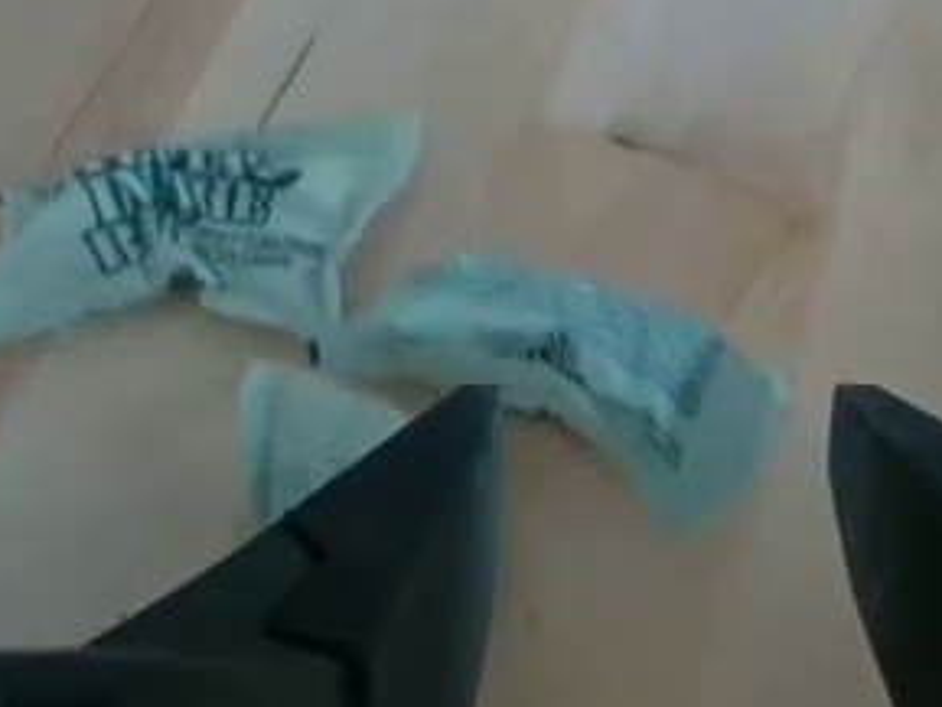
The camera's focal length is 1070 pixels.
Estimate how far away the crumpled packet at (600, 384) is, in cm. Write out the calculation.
Physical size: about 4.6 cm
Opposite edges: (395, 291), (763, 459)
Size in pixels = sqrt((763 - 395)^2 + (459 - 291)^2) = 405 px
Depth = focal length * physical size / size in pixels = 1070 * 4.6 / 405 = 12.2 cm
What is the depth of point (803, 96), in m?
0.152
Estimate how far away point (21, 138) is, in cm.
13.9
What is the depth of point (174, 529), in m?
0.120
